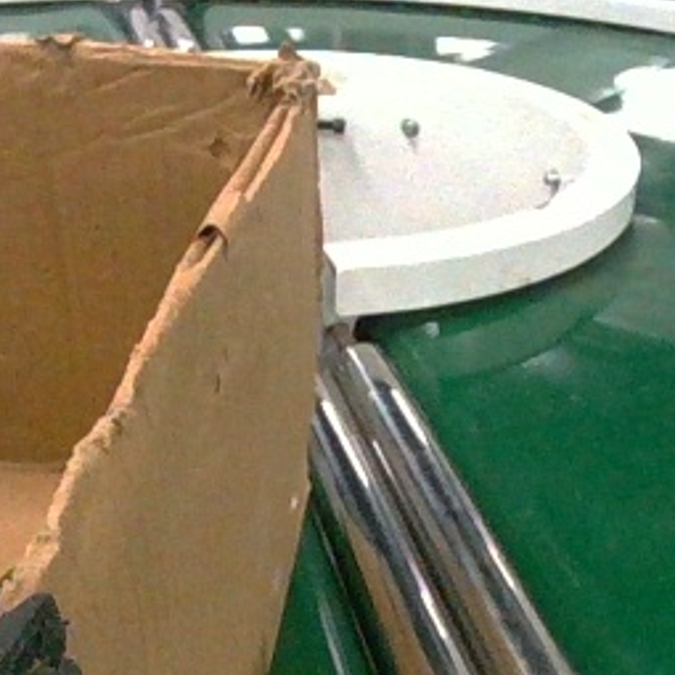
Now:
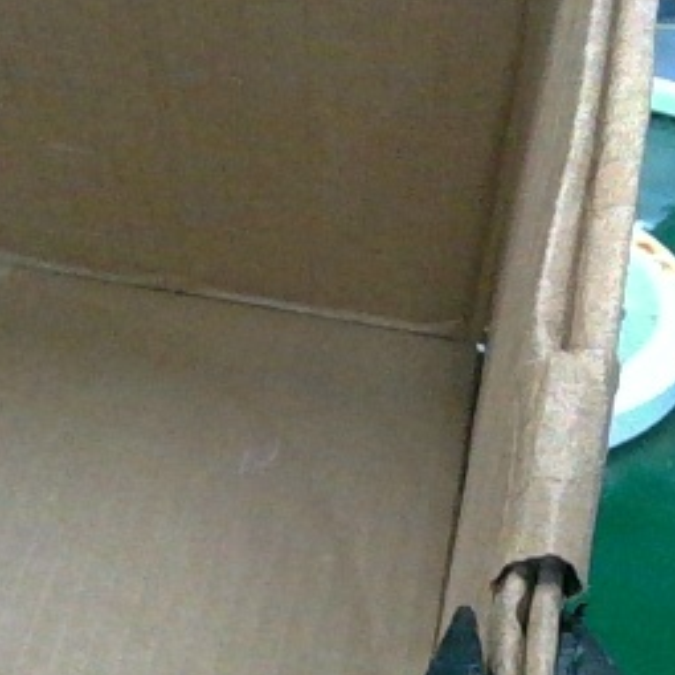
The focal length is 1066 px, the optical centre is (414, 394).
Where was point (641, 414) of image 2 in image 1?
[575, 245]
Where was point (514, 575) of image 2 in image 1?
on the gripper
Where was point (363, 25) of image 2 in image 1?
out of view
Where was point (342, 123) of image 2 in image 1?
out of view
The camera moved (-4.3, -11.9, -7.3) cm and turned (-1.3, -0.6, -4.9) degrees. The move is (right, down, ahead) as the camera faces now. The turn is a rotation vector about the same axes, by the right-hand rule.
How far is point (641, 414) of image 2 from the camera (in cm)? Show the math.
Match in image 1: (575, 245)
Lens distortion: small
Without the rotation = (575, 245) rotated by (1.3, 0.6, 4.9) degrees = (600, 235)
Shift in y = 235 - 414 = -179 px
Pixels from centre = 235 - 394 = -159 px
Depth = (focal length × move down - pixels from centre × move ahead) / shift = (1066 × (-11.9) - (-159) × (-7.3)) / (-179) = (-12685.4 - 1160.7) / (-179) = -13846.1 / (-179) = 77.4 cm
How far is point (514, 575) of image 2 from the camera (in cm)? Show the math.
Match in image 1: it moves with the camera, so can't triangulate
Estimated depth ≈ 9.7 cm
